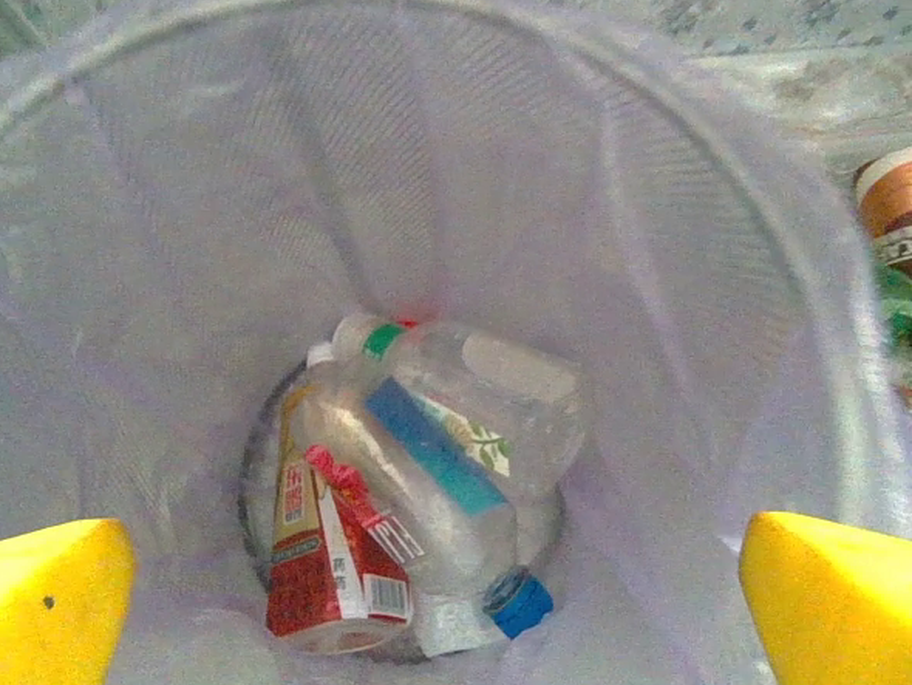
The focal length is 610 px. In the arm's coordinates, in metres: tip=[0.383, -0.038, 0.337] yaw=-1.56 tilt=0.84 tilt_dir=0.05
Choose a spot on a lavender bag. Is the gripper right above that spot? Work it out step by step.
Lavender bag: pixel (155, 260)
Spot straight below the gripper: (456, 565)
Error right in the image ~ -0.118 m
Error up in the image ~ 0.113 m
Image right, in the arm's axes = (cos(yaw), sin(yaw)) = (cos(-1.56), sin(-1.56)) = (0.011, -1.000)
Image up, in the arm's axes = (-sin(yaw), cos(yaw)) = (1.000, 0.011)
Move = error right * image right + error up * image up = -0.118 * (0.011, -1.000) + 0.113 * (1.000, 0.011) = (0.112, 0.119) m
Goal = tip + move = (0.383, -0.038) + (0.112, 0.119) = (0.495, 0.081) m
Distance to move = sqrt(0.112**2 + 0.119**2) = 0.163 m
Lined up (within 0.02 m)? 0.163 >= 0.02, so no
